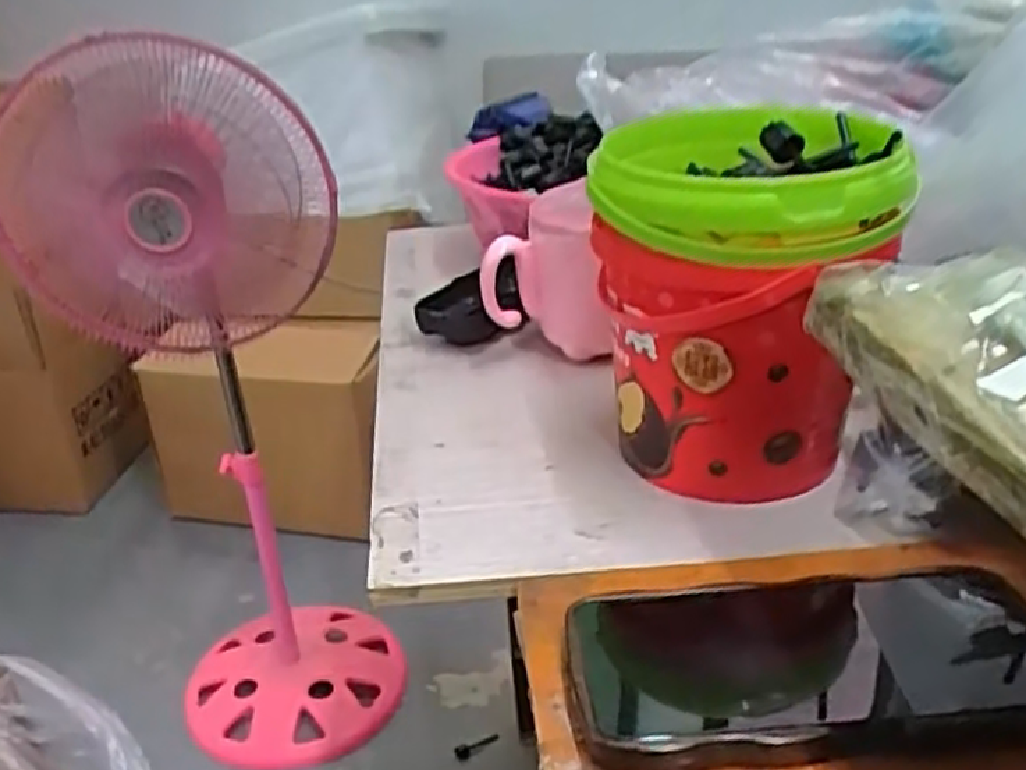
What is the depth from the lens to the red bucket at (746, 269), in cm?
45.9
